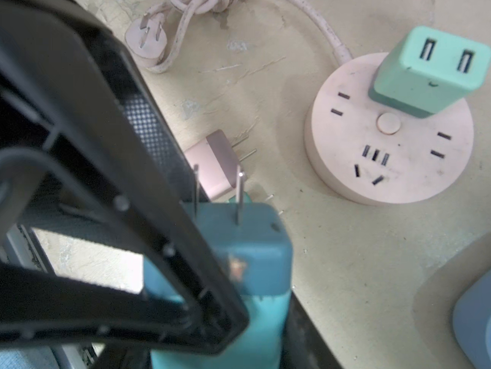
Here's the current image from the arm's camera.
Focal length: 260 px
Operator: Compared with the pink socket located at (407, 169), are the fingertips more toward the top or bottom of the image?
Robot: The fingertips are nearer the bottom of the image than the pink socket located at (407, 169).
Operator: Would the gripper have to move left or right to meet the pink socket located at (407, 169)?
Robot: Right!
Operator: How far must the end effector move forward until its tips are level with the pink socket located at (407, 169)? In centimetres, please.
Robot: 8.2 cm more.
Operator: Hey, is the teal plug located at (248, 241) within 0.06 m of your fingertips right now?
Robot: Yes
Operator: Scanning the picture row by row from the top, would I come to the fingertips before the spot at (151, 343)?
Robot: Yes.
